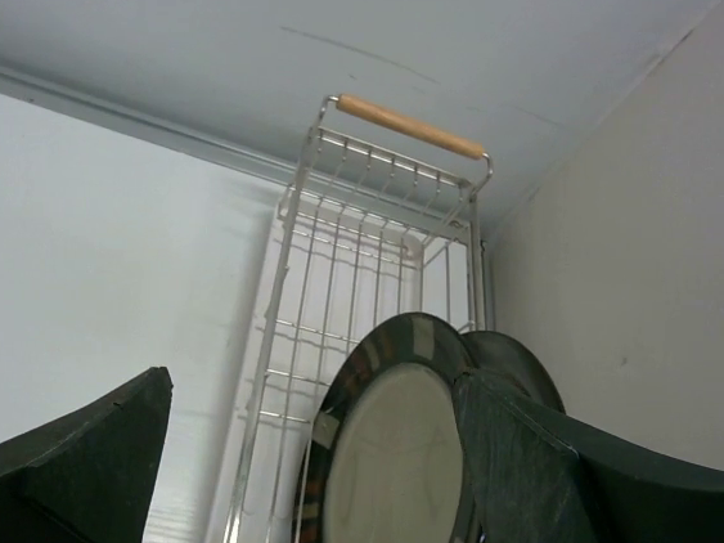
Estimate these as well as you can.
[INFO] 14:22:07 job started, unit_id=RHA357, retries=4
(1) is the gripper right of the dark-rimmed plate near <396, 507>
Return a boolean.
Solution: false
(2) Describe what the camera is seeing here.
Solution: A light-coloured wire rack stands against pale walls in a corner, seen at a tilt. Round plates stand upright near the rack, and two dark gripper fingers reach in from the lower edges.
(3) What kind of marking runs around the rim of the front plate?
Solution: Blocky brownish and pale patches
(4) How far does the hand need to go straight ahead to be even with the dark-rimmed plate near <396, 507>? (Unit: inches) A rough figure will do. Write numbers in words.
Solution: one inch
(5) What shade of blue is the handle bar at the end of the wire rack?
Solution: It isn't blue; it's a light wood colour.
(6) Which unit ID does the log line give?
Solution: RHA357
